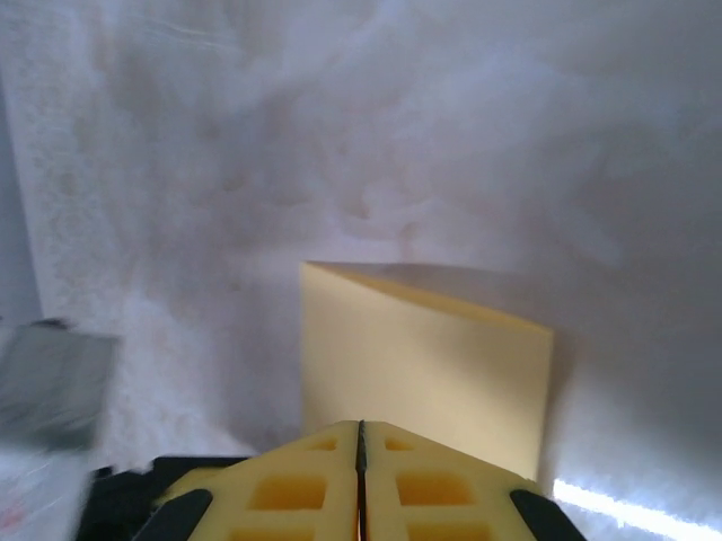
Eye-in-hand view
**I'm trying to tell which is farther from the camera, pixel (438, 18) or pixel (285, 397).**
Pixel (285, 397)

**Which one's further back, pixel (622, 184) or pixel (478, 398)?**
Pixel (478, 398)

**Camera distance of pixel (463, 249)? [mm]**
115 mm

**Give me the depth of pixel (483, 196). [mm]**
109 mm

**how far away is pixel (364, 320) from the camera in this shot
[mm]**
144 mm

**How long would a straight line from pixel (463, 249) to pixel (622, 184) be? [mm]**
39 mm

